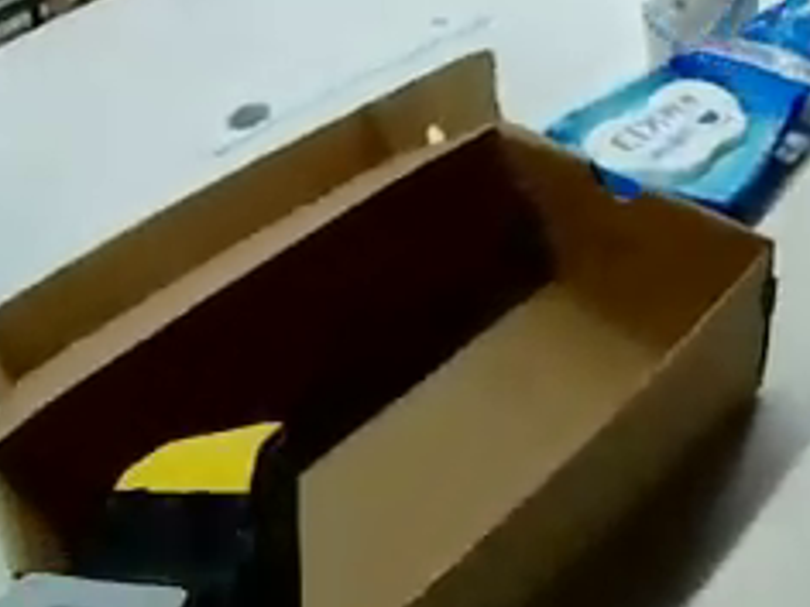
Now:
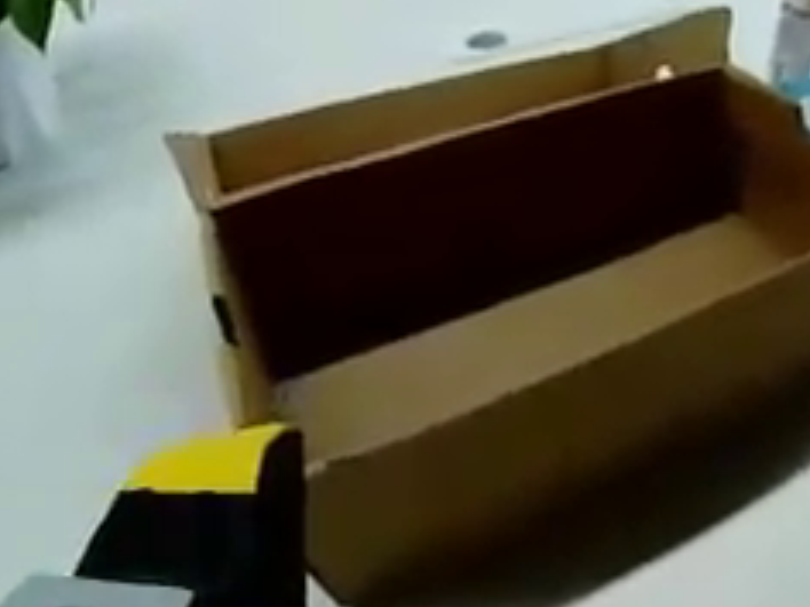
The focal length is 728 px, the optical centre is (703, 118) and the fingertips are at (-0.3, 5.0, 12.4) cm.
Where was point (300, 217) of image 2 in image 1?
[91, 409]
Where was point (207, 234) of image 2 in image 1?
out of view
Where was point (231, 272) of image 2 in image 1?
[28, 512]
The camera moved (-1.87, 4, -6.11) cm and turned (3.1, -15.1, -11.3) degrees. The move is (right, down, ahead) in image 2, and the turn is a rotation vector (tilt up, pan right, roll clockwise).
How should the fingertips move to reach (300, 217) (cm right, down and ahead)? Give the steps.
In image 1: (91, 409)
Lens distortion: too large to triangulate
Depth ~ 28.6 cm
Right of the camera ~ -17.9 cm
Down from the camera ~ 4.4 cm
From the fingertips = (right, down, depth) - fingertips = (-17.9, 4.4, 28.6) - (-0.3, 5.0, 12.4) = (-17.6, -0.6, 16.2) cm
Between the fingers? no
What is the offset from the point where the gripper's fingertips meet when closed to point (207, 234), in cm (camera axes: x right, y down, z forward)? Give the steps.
In image 1: out of view, so can't triangulate
Depth ~ 24.8 cm
Right of the camera ~ -20.6 cm
Down from the camera ~ 4.8 cm
From the fingertips = (right, down, depth) - fingertips = (-20.6, 4.8, 24.8) - (-0.3, 5.0, 12.4) = (-20.3, -0.2, 12.4) cm
Between the fingers? no
